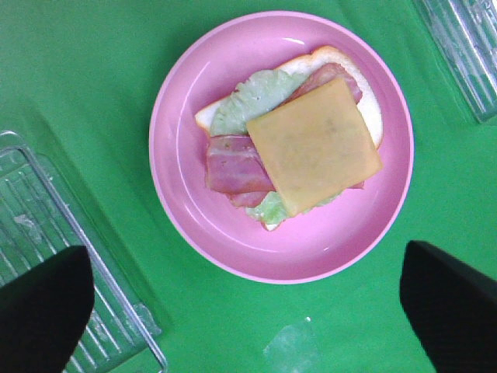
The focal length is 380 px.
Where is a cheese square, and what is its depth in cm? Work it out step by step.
Location: (314, 145)
Edges: (266, 171), (364, 123)
Size in pixels = sqrt((364 - 266)^2 + (171 - 123)^2) = 109 px
Real size ≈ 8.6 cm
Distance from the camera = focal length * real size / size in pixels = 380 * 8.6 / 109 = 30.0 cm
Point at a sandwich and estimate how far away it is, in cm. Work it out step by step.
Location: (296, 135)
Edges: (205, 178), (376, 98)
Size in pixels = sqrt((376 - 205)^2 + (178 - 98)^2) = 189 px
Real size ≈ 15.1 cm
Distance from the camera = focal length * real size / size in pixels = 380 * 15.1 / 189 = 30.4 cm
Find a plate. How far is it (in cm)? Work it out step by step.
Location: (316, 244)
Edges: (149, 147), (413, 147)
Size in pixels = 413 - 149 = 264 px
Real size ≈ 20.7 cm
Distance from the camera = focal length * real size / size in pixels = 380 * 20.7 / 264 = 29.8 cm
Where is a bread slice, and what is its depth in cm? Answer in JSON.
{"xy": [304, 64], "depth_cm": 30.1}
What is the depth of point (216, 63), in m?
0.30
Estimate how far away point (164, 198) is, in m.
0.28
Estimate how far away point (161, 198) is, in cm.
27.8
